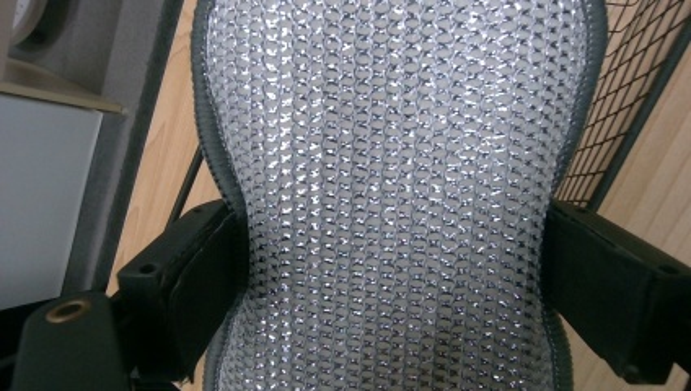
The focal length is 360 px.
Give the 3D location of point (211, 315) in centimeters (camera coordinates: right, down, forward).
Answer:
(-2.7, 2.4, 7.2)

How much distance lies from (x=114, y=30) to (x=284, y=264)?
1.484 metres

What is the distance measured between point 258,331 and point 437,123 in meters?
0.062

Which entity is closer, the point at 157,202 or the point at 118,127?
the point at 157,202

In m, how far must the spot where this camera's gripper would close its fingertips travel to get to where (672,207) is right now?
0.167

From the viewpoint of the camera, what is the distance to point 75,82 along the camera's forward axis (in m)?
1.294

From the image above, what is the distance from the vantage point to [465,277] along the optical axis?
0.079m

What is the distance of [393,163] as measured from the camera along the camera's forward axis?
76 mm

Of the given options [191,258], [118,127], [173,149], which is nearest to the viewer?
[191,258]

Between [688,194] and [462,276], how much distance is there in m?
0.173

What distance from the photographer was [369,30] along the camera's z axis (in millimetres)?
72

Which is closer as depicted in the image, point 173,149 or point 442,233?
point 442,233

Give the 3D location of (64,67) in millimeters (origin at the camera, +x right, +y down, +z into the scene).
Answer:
(-1055, -481, 1315)

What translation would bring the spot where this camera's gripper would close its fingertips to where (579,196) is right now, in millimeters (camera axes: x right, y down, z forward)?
(118, -7, 79)

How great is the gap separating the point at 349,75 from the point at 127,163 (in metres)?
1.391

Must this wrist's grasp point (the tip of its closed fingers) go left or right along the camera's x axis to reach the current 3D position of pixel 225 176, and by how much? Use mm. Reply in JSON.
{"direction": "left", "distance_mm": 37}

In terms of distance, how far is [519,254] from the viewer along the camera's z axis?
0.080 meters

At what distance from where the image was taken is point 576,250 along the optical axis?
0.073m

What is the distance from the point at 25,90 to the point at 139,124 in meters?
0.294

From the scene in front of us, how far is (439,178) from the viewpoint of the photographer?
0.076 m

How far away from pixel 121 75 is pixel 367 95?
1.429 m

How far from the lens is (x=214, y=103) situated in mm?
78

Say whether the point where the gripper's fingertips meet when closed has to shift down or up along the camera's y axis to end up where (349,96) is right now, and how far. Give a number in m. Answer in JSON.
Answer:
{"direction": "up", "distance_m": 0.028}

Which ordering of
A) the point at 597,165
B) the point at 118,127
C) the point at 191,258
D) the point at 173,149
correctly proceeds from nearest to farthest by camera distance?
the point at 191,258, the point at 597,165, the point at 173,149, the point at 118,127

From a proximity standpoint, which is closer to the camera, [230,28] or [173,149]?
[230,28]

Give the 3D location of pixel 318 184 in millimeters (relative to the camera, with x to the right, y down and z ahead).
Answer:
(-6, -2, 76)

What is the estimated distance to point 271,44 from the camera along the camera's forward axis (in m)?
0.073
